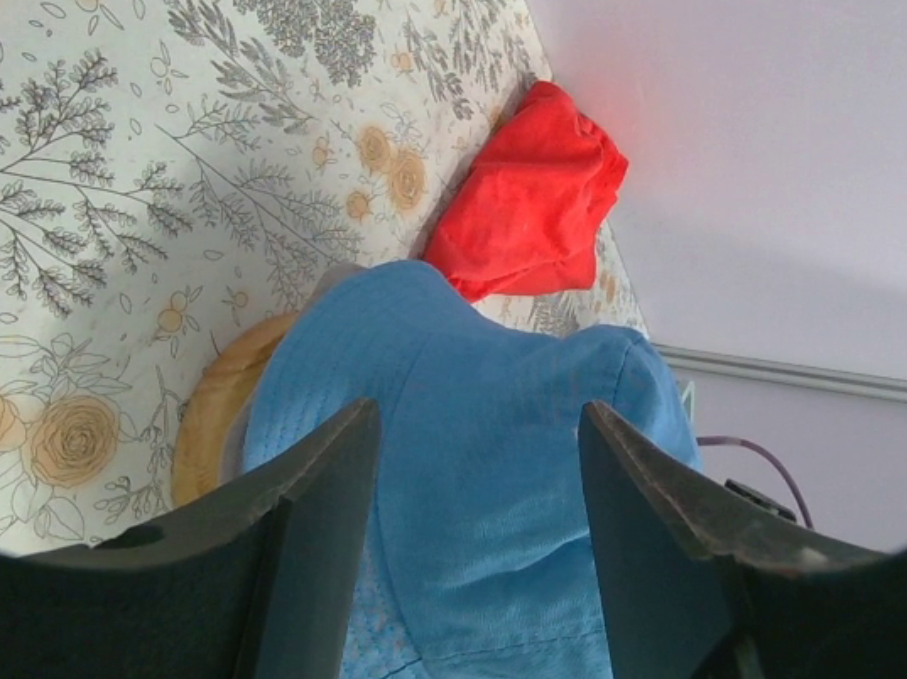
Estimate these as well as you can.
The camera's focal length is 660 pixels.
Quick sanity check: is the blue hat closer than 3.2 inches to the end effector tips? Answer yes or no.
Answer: No
